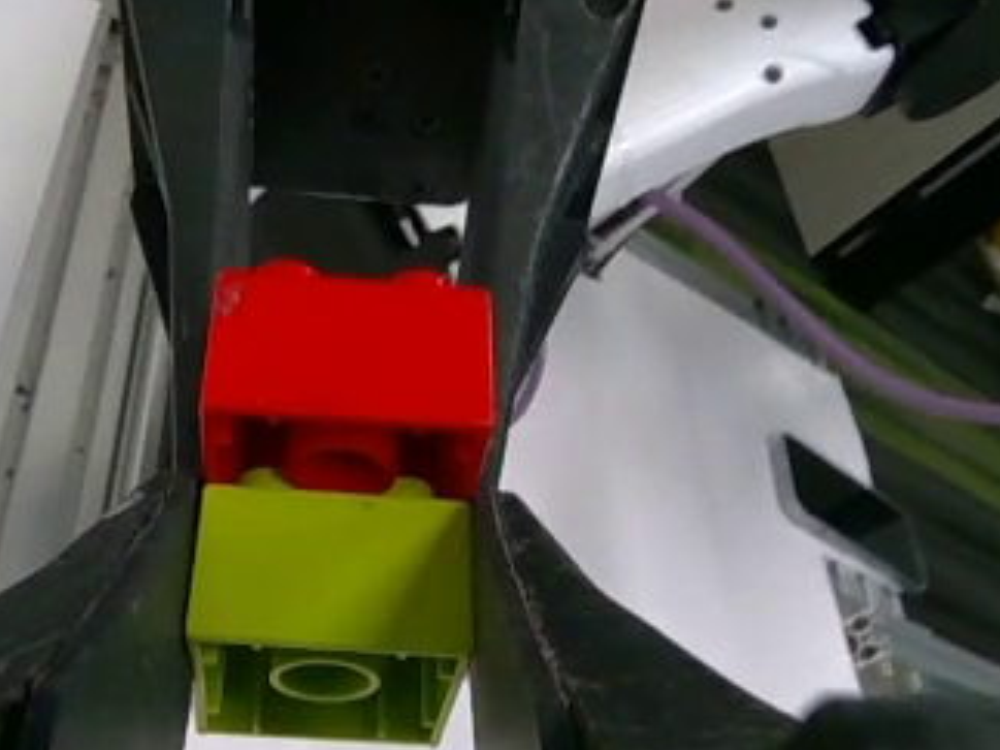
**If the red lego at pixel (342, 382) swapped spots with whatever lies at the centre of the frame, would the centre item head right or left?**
Left

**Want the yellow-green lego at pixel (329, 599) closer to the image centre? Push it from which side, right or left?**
Left

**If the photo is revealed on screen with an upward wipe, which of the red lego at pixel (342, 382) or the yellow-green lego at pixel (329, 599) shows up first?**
The yellow-green lego

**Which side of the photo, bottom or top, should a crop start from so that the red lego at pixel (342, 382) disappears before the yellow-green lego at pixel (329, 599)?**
Top

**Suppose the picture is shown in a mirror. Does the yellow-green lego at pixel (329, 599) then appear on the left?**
No

